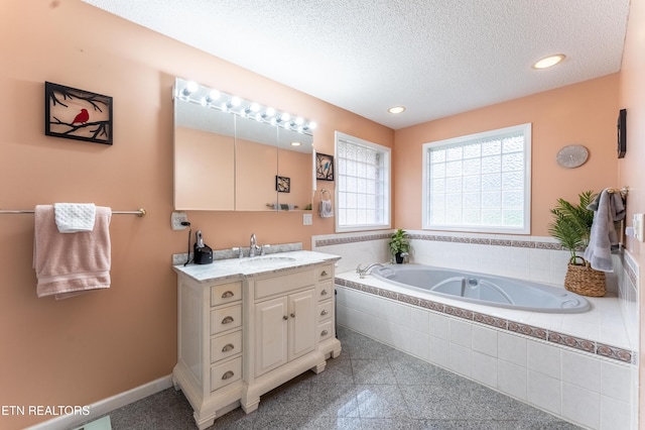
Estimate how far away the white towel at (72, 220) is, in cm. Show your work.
Endpoints: (54, 218), (95, 218)
Real size ≈ 21.5 cm
Size in the image = 95 - 54 = 41 px
Focal length ≈ 270 px
Depth = focal length × real size / size in the image = 270 × 21.5 / 41 = 141.6 cm
